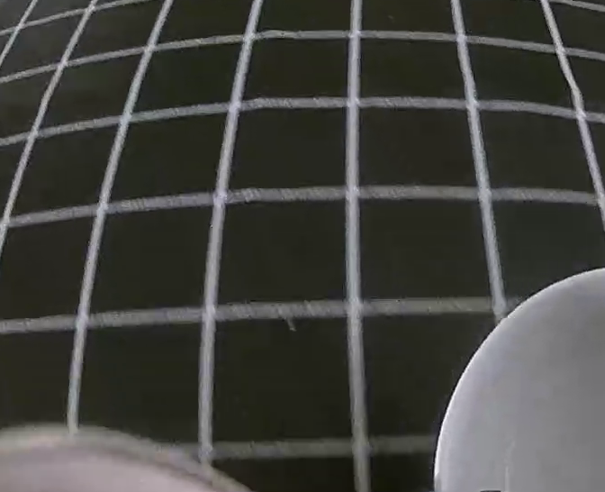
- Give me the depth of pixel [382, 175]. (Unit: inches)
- 8.5 in
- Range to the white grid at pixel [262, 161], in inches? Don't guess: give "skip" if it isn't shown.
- 8.8 in
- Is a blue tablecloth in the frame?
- no
